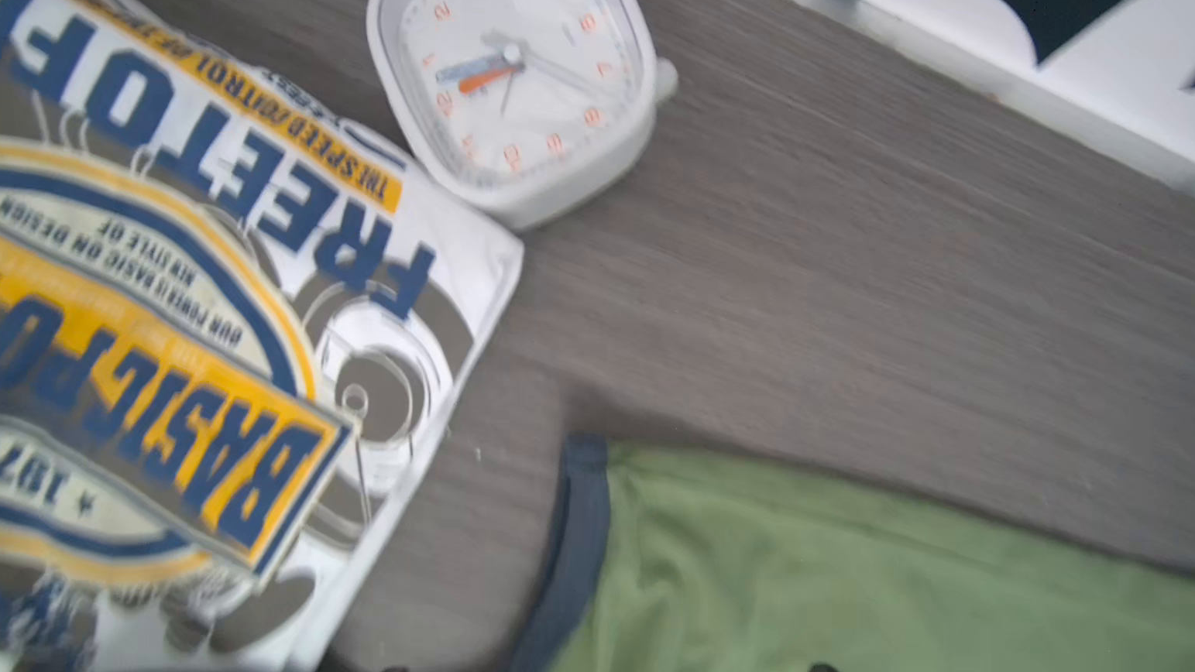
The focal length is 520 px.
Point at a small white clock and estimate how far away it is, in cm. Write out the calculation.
Pixel: (524, 73)
Opposite edges: (401, 126), (636, 2)
Size in the image = √((636 − 401)² + (126 − 2)²) = 266 px
Actual size ≈ 9.8 cm
Distance from the camera = focal length × actual size / size in the image = 520 × 9.8 / 266 = 19.2 cm
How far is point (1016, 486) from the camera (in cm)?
24.9
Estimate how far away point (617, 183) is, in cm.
23.1
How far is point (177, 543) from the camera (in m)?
0.179
